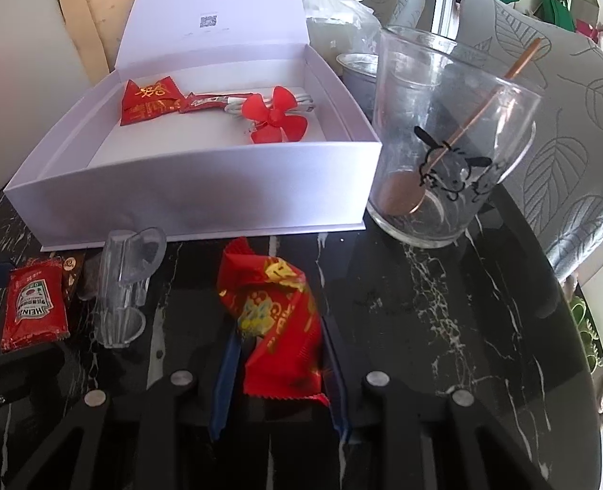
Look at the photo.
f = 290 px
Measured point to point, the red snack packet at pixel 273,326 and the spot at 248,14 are three hundred thirty-nine millimetres apart.
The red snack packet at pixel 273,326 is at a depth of eighty-nine millimetres.
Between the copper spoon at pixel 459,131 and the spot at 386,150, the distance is forty-two millimetres.
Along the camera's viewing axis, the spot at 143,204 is one hundred thirty-six millimetres out.
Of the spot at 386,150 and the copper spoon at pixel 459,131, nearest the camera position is the copper spoon at pixel 459,131.
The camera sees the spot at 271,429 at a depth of one hundred three millimetres.
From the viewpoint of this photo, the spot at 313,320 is ninety-four millimetres away.
